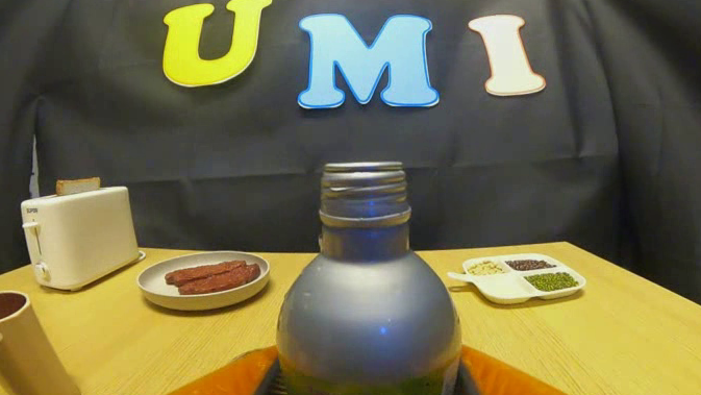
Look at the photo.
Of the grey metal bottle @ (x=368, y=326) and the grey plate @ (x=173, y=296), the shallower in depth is the grey metal bottle.
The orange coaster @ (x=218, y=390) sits 96 millimetres from the camera.
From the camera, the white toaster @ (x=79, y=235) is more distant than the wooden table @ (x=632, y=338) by 208 millimetres.
